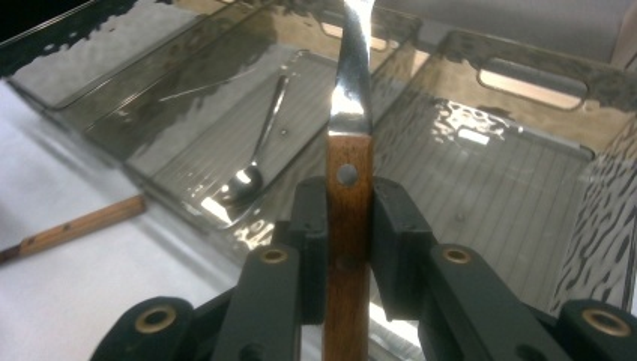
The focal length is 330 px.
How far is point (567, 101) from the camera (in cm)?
27.2
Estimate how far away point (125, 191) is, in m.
0.298
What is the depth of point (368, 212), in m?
0.092
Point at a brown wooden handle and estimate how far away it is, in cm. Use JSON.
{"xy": [126, 208], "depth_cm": 27.5}
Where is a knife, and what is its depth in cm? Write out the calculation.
Location: (350, 146)
Opposite edges: (326, 180), (371, 180)
Size in pixels = 371 - 326 = 45 px
Actual size ≈ 1.3 cm
Depth = focal length × actual size / size in pixels = 330 × 1.3 / 45 = 9.5 cm
